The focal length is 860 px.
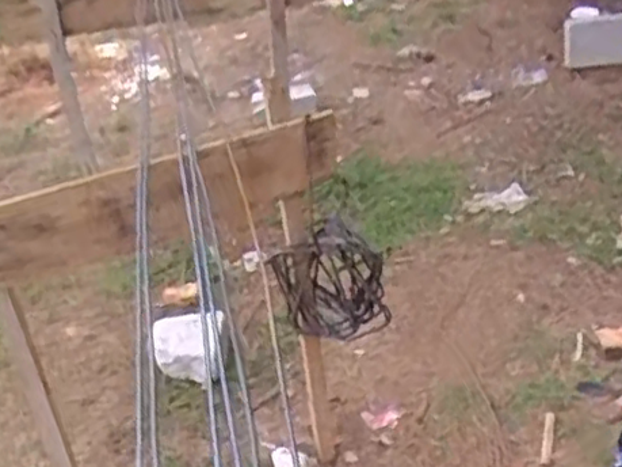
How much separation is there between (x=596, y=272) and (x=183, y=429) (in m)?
1.206

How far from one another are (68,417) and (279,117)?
1.202 m

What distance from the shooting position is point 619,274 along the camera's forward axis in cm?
235.2

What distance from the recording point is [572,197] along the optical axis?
9.156 ft

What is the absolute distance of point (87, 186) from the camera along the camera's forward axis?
1.443 metres

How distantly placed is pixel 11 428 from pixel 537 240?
1578 millimetres

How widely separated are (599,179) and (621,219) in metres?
0.286

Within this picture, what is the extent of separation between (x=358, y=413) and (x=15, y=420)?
87.0 cm

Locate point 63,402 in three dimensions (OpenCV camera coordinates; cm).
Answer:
(-65.0, 44.2, 223.1)

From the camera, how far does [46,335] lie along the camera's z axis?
2.515 meters

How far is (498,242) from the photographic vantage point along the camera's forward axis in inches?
102.96

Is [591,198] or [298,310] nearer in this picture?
[298,310]

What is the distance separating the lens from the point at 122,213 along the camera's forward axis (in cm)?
154.3

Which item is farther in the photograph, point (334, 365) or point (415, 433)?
point (334, 365)

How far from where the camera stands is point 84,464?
2.005 m

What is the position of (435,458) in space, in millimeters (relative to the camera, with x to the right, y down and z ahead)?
(277, 499, 1911)

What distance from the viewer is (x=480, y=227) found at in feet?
8.975

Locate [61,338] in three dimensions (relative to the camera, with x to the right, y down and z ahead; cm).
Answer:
(-74.1, 31.2, 253.2)

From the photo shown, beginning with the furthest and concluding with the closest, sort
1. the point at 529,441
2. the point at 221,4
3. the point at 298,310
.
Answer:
the point at 221,4 → the point at 529,441 → the point at 298,310

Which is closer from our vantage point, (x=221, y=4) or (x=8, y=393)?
(x=8, y=393)

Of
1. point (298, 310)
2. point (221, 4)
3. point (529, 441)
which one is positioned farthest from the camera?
point (221, 4)

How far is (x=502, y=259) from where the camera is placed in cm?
252.9

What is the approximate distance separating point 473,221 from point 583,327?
2.136 feet
